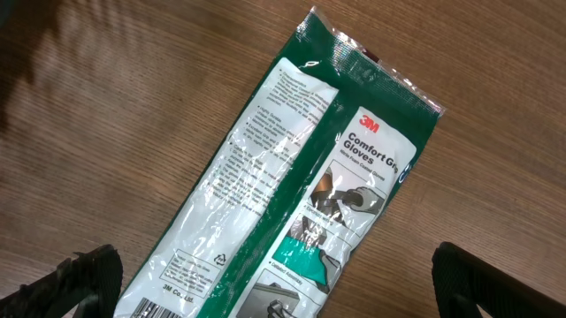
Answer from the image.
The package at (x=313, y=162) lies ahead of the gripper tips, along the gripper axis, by 12.6 centimetres.
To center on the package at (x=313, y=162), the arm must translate right.
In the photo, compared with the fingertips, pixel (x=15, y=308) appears lower.
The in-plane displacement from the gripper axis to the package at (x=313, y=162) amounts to 2.3 centimetres right and 2.6 centimetres down.
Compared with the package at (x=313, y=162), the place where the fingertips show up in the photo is lower.
